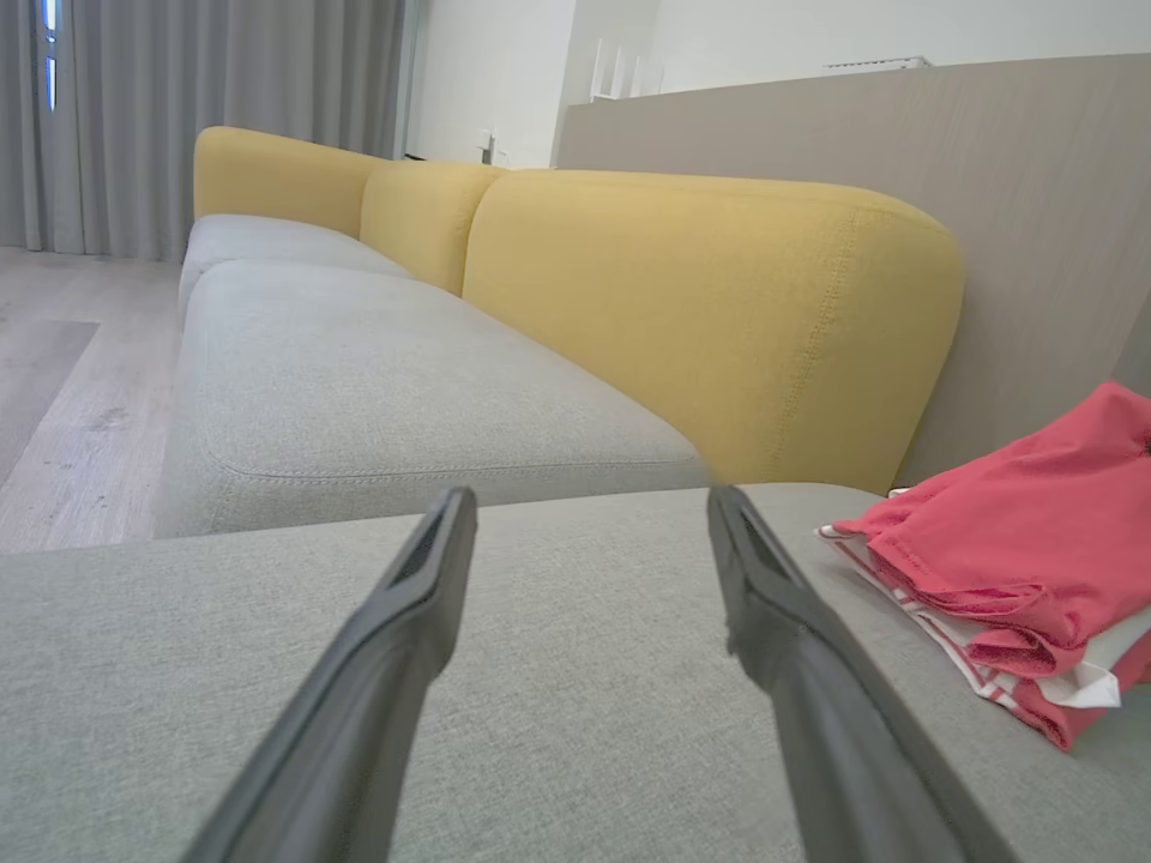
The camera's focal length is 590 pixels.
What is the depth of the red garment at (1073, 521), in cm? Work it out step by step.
Real size ≈ 11.5 cm
Edges: (1030, 437), (1124, 617)
Apparent size = sqrt((1124 - 1030)^2 + (617 - 437)^2) = 203 px
Distance = focal length * real size / apparent size = 590 * 11.5 / 203 = 33.4 cm
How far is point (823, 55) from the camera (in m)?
1.262
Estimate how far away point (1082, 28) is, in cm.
87.0
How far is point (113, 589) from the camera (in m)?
0.247
